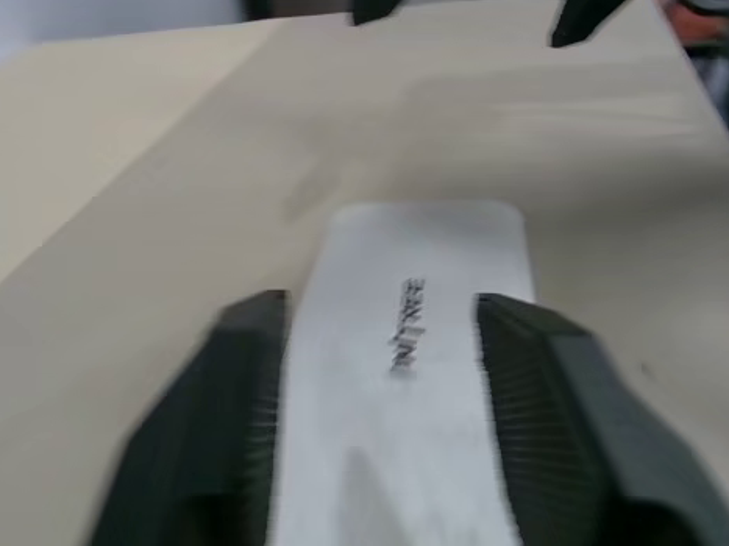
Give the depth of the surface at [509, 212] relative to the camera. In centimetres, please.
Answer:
Around 29.6 centimetres.
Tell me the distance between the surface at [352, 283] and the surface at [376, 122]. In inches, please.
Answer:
Around 7.0 inches.
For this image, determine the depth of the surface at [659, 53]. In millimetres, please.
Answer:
Around 451 millimetres.
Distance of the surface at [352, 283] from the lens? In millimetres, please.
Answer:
Around 260 millimetres.
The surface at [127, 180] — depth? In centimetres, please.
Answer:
Around 38.8 centimetres.
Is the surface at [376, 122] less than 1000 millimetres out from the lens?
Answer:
Yes.
